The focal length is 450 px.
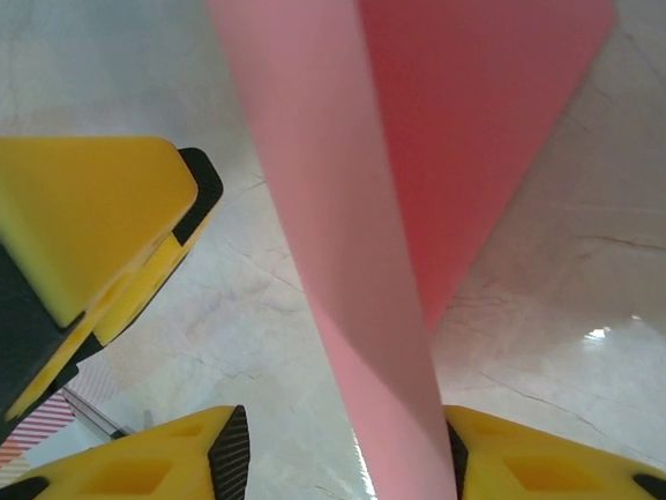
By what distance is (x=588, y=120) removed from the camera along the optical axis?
0.296 ft

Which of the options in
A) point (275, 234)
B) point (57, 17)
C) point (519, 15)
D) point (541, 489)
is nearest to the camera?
point (541, 489)

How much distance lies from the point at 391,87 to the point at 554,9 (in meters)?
0.040

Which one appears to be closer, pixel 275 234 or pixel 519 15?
pixel 519 15

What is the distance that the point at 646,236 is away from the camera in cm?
9.1

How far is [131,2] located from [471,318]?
170 millimetres

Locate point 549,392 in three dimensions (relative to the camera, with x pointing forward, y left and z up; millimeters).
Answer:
(120, -58, -38)

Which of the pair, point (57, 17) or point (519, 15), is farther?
point (57, 17)

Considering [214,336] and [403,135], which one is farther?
[214,336]

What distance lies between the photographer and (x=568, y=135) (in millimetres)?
94

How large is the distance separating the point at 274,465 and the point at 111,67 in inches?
8.80

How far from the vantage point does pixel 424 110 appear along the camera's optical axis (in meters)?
0.112

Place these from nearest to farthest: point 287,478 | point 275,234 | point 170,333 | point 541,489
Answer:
point 541,489 → point 275,234 → point 287,478 → point 170,333

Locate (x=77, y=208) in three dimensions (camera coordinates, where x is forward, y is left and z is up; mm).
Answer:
(81, 46, 8)

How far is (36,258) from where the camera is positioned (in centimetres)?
7.5

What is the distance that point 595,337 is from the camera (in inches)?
4.19

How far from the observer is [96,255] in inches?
3.22

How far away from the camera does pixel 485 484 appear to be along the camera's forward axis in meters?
0.061

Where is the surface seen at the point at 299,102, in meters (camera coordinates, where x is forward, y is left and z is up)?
(0.131, 0.010, 0.042)

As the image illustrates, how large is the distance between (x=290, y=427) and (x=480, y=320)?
13.7cm

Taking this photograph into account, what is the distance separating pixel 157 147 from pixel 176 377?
247 mm

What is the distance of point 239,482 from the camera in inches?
3.42
